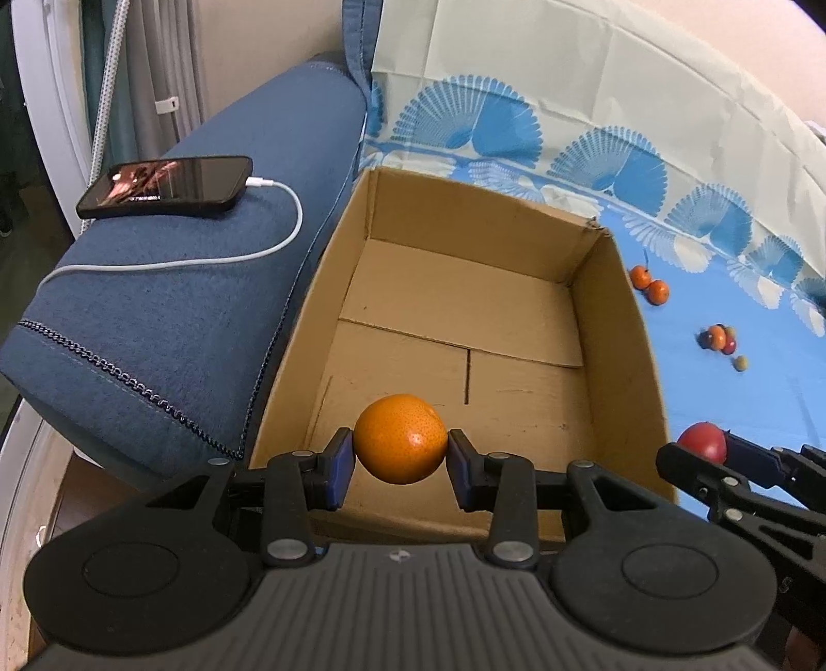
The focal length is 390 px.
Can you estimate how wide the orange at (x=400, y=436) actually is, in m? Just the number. 0.033
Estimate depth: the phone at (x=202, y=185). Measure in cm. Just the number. 26.1
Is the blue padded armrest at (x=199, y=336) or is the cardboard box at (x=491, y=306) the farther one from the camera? cardboard box
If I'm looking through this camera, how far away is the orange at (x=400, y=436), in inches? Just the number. 5.2
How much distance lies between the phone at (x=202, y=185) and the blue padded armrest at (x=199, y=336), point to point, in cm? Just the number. 13.0
